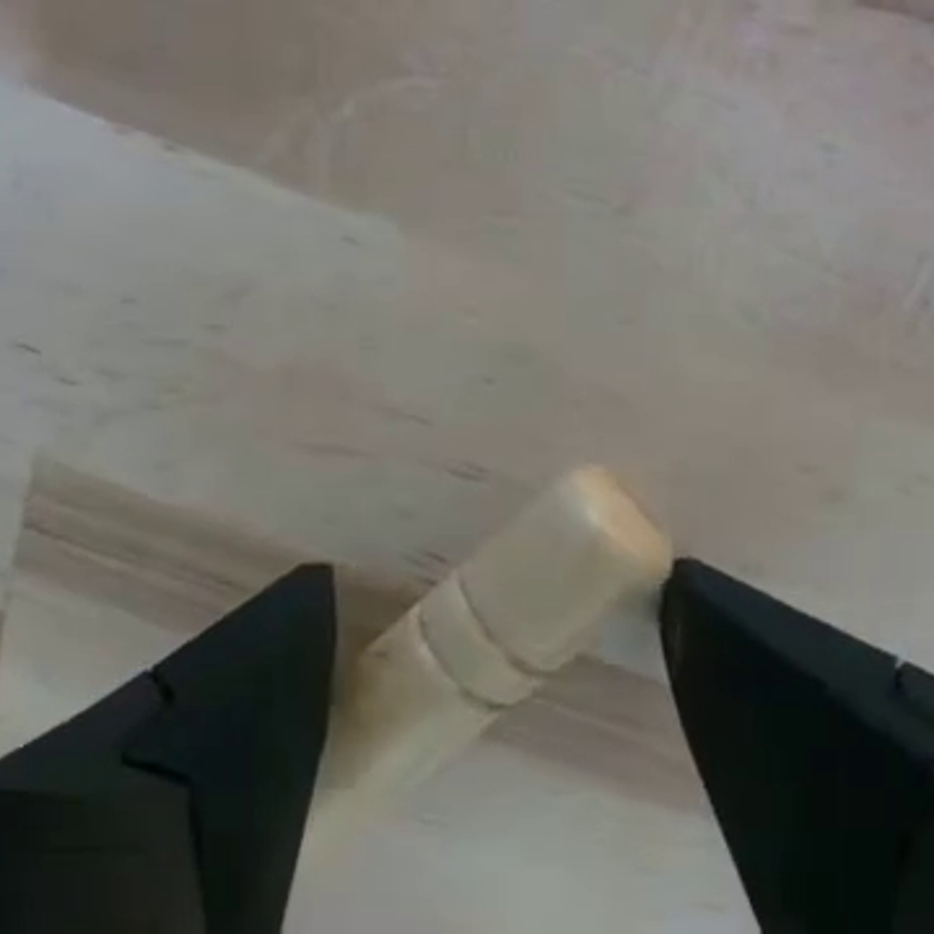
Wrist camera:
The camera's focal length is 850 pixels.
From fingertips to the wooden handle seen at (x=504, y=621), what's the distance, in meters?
0.008 m.
